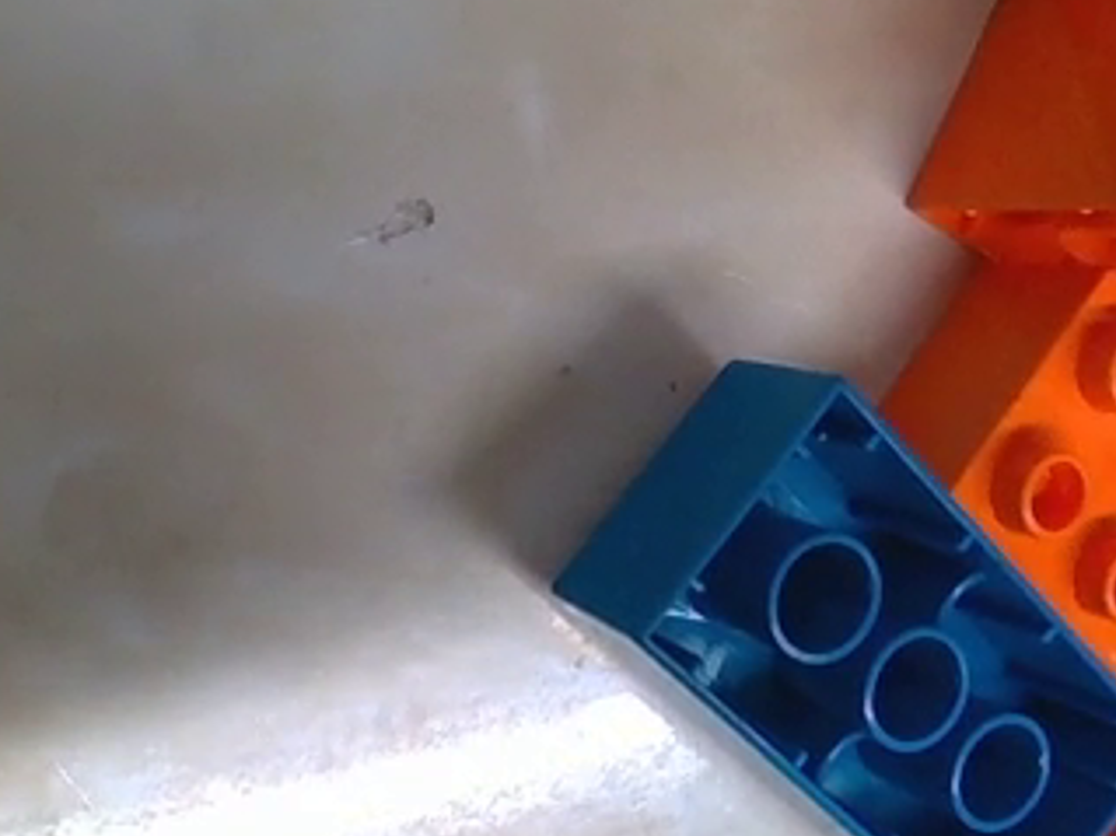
Question: From the blue lego at (781,561), in which camera directions and by how much does the orange lego at (1054,407) lie? Left/right, up/down, forward/back please. Use centimetres. Count right and down and forward as positive.
Answer: (3.2, -1.5, 1.2)

Question: Is the blue lego at (781,561) narrow enough to fit in a gripper that opens to 2 cm? Yes or no?
Answer: No.

